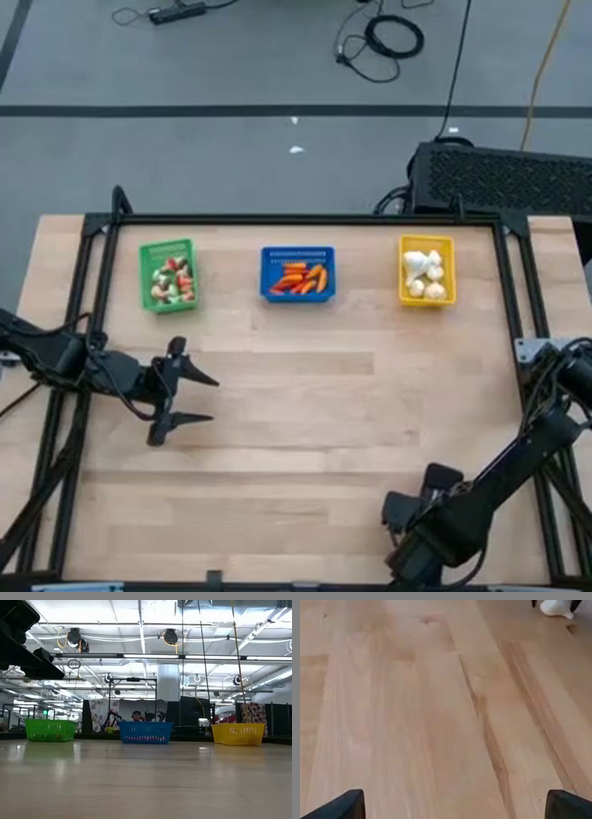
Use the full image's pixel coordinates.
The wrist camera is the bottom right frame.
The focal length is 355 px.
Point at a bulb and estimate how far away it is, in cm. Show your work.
Position in the image: (556, 600)
Opposite edges: (540, 603), (569, 603)
Apparent size = 569 - 540 = 29 px
Real size ≈ 3.5 cm
Depth = focal length * real size / apparent size = 355 * 3.5 / 29 = 42.8 cm
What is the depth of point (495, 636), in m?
0.411
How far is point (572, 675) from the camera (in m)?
0.357
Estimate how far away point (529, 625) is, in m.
0.430
